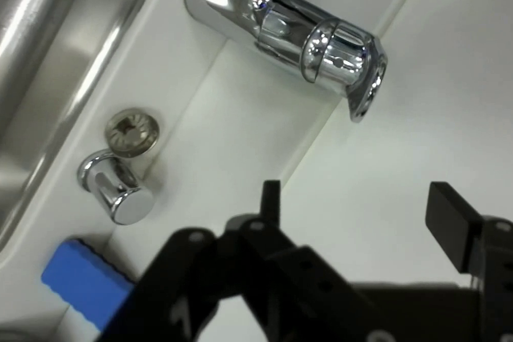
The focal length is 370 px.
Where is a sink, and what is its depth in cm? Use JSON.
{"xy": [32, 102], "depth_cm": 38.6}
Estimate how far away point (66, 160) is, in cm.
35.7
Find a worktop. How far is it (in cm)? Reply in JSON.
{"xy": [173, 64], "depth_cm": 38.0}
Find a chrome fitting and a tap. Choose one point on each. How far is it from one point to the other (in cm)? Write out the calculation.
Chrome fitting: at (117, 189), depth ≈ 35.3 cm
Tap: at (336, 51), depth ≈ 26.4 cm
Difference in the image plane ≈ 22.1 cm
Depth difference = 35.3 - 26.4 = 8.9 cm
Distance = √(difference in the image plane² + depth difference²) = √(22.1² + 8.9²) = 23.8 cm
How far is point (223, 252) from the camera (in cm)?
11.6
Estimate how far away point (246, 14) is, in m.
0.299
